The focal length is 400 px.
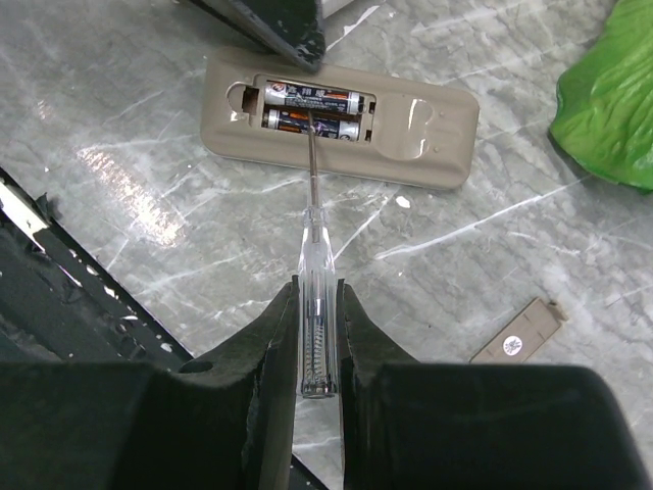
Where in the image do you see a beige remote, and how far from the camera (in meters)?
(429, 143), 0.194 meters

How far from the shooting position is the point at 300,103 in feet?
0.613

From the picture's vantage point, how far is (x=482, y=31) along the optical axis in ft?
0.700

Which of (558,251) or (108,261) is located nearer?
(108,261)

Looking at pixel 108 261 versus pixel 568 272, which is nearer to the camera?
pixel 108 261

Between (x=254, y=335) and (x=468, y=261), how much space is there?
15.6 centimetres

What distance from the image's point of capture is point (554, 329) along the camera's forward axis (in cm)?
22.7

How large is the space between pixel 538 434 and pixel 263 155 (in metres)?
0.179

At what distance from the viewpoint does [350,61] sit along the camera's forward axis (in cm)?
20.4

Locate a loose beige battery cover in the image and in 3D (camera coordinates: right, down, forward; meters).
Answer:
[518,332], at (0.104, 0.050, 0.225)

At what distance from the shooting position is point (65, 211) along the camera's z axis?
0.190m

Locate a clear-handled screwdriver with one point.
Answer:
[315,255]

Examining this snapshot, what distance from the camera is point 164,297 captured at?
19.9 centimetres

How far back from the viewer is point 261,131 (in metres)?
0.188

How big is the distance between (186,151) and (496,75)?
0.168 meters

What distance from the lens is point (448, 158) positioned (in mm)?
198

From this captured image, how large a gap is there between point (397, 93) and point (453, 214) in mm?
71

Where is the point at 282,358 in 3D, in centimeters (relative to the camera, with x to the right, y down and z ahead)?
(-1.1, 2.5, 8.8)

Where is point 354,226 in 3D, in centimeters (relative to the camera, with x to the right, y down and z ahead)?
(1.1, -0.9, 21.0)
